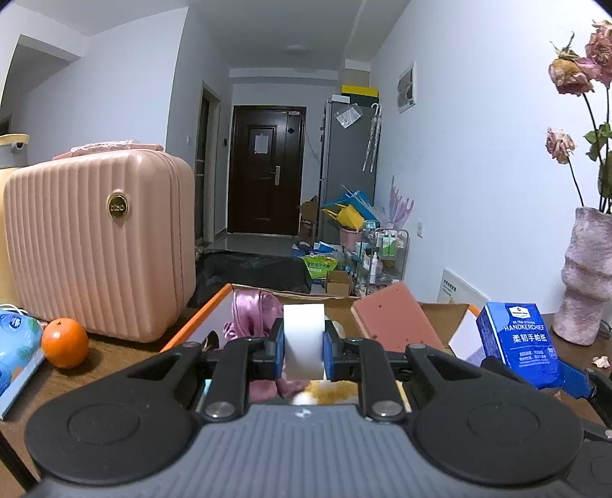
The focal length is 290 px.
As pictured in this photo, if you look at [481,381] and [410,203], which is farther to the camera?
[410,203]

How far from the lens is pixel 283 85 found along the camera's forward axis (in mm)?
3983

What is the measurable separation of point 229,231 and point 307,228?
1382 millimetres

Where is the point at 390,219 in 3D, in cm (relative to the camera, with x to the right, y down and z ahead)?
(68.5, -29.2, 220.1)

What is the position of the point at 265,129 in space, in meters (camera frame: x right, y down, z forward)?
(-0.629, -2.013, 4.234)

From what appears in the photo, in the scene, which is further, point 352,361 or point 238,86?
point 238,86

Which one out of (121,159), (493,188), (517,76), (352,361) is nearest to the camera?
(352,361)

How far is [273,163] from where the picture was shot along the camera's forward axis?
14.385 ft

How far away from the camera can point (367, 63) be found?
292.3 centimetres

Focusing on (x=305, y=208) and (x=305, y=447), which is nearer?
(x=305, y=447)

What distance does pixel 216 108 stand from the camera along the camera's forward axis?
11.308 feet

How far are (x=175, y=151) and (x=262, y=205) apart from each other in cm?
221.5

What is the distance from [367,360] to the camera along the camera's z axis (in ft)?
0.279

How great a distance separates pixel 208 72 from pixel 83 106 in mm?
1567

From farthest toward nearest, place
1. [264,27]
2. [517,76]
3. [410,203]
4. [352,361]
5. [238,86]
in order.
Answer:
[238,86], [264,27], [410,203], [517,76], [352,361]

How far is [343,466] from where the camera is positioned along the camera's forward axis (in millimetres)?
42

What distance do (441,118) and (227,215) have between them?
151.20 inches

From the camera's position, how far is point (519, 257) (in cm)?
78.0

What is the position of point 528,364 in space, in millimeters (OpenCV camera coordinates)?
(139, 67, 128)

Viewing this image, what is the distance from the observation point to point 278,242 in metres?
4.342

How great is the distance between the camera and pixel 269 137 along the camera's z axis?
427.1 cm

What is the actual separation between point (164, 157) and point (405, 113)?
208.8cm

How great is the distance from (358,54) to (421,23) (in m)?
1.605
